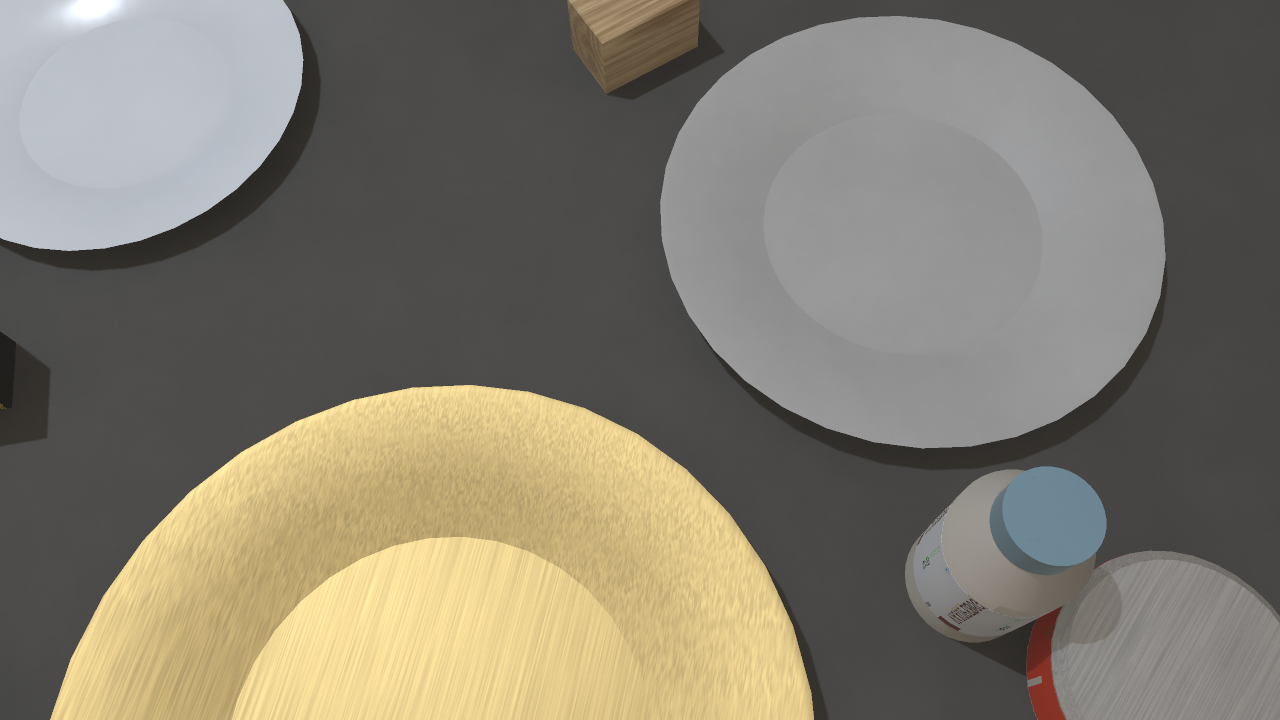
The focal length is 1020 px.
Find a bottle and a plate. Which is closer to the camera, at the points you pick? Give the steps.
Bottle: pixel (1006, 552), depth ≈ 30.6 cm
Plate: pixel (912, 232), depth ≈ 44.4 cm
Depths: 30.6 < 44.4
Closer to the camera: bottle
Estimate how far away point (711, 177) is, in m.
0.447
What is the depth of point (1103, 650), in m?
0.343
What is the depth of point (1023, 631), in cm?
38.0
